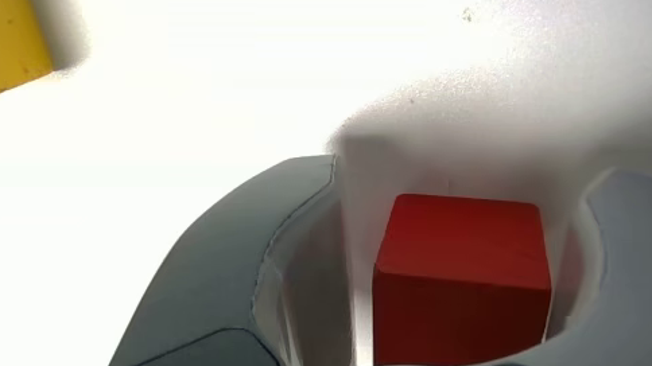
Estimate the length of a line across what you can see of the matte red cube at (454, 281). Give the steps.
Real size ≈ 3.7 cm
Endpoints: (373, 281), (550, 281)
Apparent size = 550 − 373 = 177 px
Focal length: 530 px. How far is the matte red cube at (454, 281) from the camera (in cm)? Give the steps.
Distance = focal length × real size / apparent size = 530 × 3.7 / 177 = 11.1 cm
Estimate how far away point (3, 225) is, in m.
0.204
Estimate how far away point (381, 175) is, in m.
0.155
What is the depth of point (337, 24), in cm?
13.6
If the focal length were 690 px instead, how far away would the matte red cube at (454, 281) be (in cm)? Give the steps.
Distance = focal length × real size / apparent size = 690 × 3.7 / 177 = 14.4 cm
